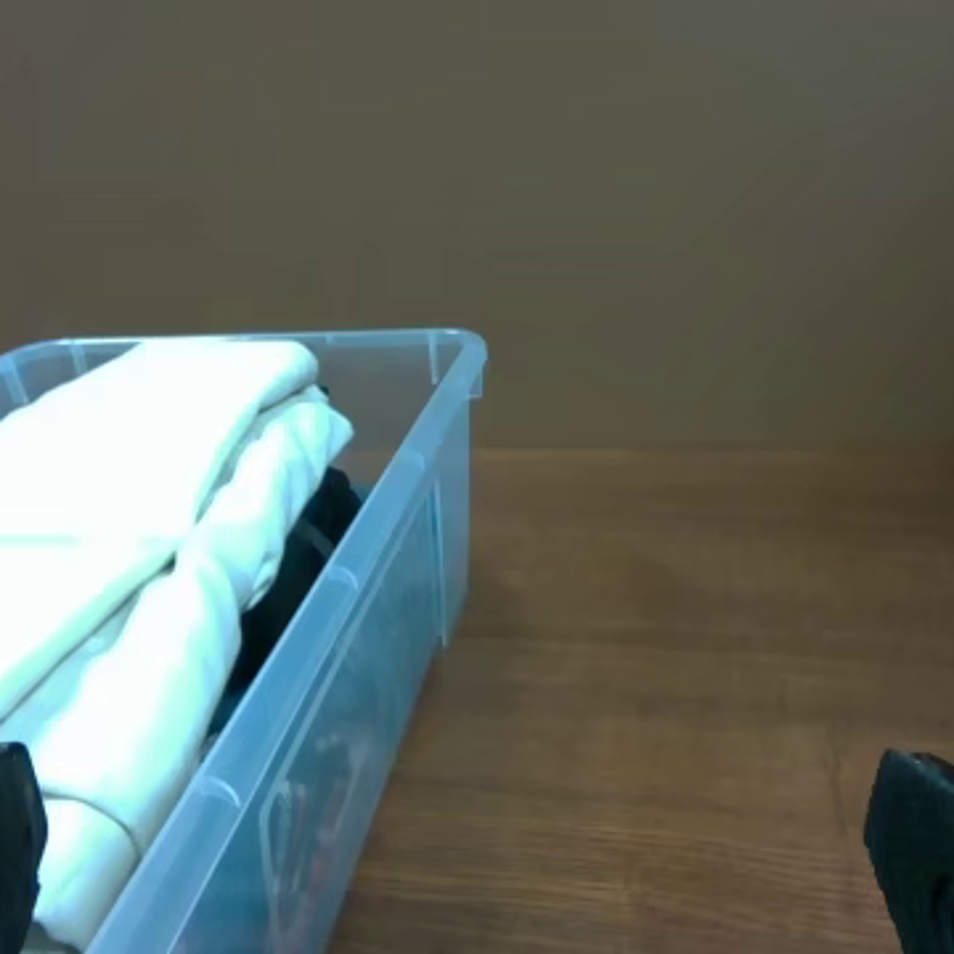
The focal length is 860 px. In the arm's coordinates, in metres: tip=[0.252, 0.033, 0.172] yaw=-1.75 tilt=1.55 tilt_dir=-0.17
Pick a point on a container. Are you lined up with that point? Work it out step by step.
Container: pixel (239, 878)
Spot straight below the gripper: below the picture
Offset right in the picture ≈ -0.055 m
Offset up in the picture ≈ 0.053 m
Picture right, in the arm's axes = (cos(yaw), sin(yaw)) = (cos(-1.75), sin(-1.75)) = (-0.178, -0.984)
Picture up, in the arm's axes = (-sin(yaw), cos(yaw)) = (0.984, -0.178)
Move = offset right × picture right + offset up × picture up = -0.055 × (-0.178, -0.984) + 0.053 × (0.984, -0.178) = (0.062, 0.045) m
Goal = tip + move = (0.252, 0.033) + (0.062, 0.045) = (0.314, 0.078) m
Distance to move = √(0.062² + 0.045²) = 0.077 m
Lined up (within 0.02 m)? 0.077 ≥ 0.02, so no
